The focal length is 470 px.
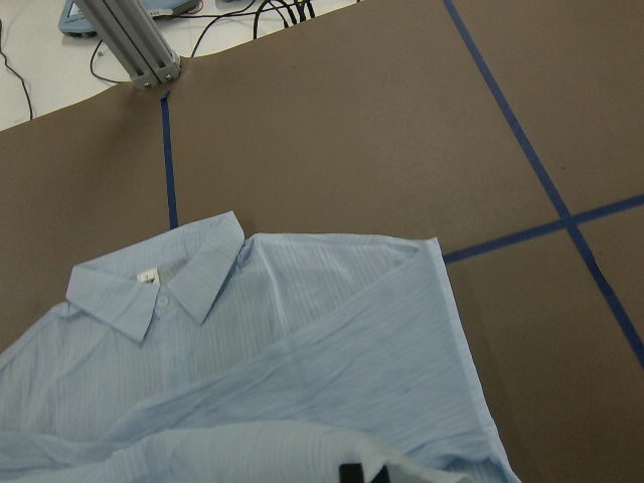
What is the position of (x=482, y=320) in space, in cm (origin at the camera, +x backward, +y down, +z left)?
(-41.7, 7.2, -14.3)

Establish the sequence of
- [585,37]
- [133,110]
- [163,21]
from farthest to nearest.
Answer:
[163,21] > [133,110] > [585,37]

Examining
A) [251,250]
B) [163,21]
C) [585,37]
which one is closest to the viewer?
[251,250]

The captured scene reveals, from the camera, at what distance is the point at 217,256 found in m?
0.504

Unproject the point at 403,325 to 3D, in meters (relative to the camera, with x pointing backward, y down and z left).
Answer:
(-0.429, 0.079, -0.073)

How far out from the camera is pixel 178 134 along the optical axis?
1.986ft

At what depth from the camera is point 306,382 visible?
0.426 meters

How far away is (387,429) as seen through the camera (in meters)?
0.394

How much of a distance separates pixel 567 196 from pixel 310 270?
0.858 ft

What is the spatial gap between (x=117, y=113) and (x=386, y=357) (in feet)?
1.644

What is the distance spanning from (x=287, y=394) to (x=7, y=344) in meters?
0.333

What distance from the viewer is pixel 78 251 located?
0.555m

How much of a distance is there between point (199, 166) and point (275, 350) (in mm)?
257

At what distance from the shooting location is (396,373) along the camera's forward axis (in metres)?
0.412

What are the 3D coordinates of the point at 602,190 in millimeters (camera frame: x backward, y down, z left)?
(-447, -47, -268)

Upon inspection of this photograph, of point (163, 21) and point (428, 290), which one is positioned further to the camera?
point (163, 21)

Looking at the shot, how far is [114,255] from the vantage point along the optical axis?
53.5cm

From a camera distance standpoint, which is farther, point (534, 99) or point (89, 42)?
point (89, 42)

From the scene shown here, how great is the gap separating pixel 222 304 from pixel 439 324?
21.6cm

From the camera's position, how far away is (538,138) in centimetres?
48.7

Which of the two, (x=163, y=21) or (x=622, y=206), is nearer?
(x=622, y=206)

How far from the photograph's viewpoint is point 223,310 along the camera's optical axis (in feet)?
1.558

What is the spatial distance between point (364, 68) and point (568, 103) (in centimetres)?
23.7
